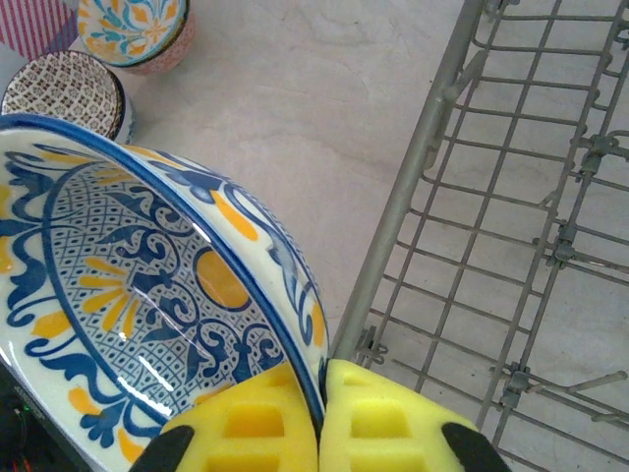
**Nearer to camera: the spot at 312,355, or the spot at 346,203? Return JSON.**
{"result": "spot at 312,355"}

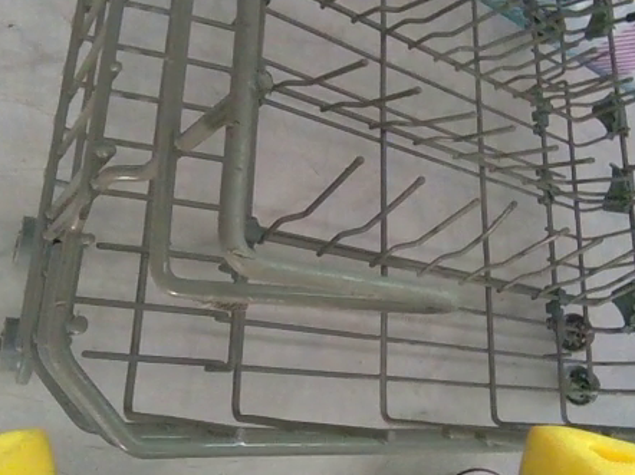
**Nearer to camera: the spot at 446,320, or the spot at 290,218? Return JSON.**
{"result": "spot at 290,218"}

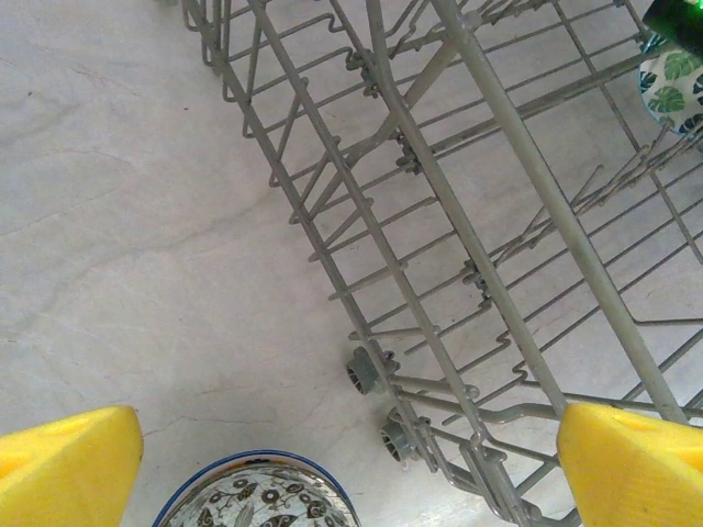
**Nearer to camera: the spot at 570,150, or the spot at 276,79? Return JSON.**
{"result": "spot at 276,79"}

